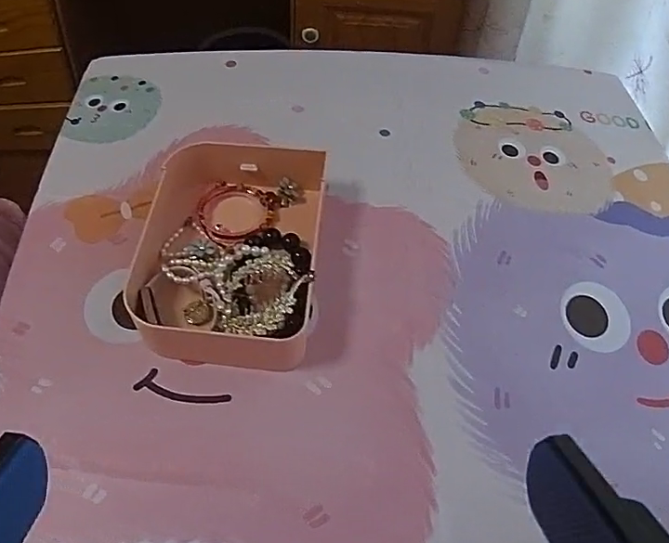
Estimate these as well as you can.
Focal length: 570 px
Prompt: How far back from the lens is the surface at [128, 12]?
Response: Close to 113.2 centimeters.

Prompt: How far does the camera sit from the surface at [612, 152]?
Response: 56.1 centimeters.

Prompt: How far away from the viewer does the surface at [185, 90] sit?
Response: About 57.4 centimeters.

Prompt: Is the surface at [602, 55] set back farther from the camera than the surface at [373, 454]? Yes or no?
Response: yes

